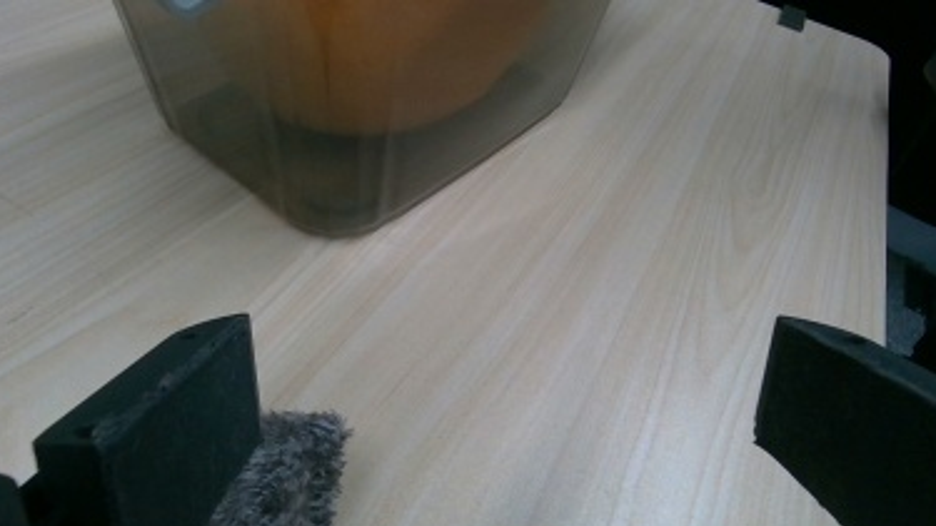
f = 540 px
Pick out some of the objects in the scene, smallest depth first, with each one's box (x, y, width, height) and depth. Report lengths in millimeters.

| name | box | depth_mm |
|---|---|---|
| orange round object | [205, 0, 347, 135] | 162 |
| translucent plastic container | [115, 0, 494, 237] | 177 |

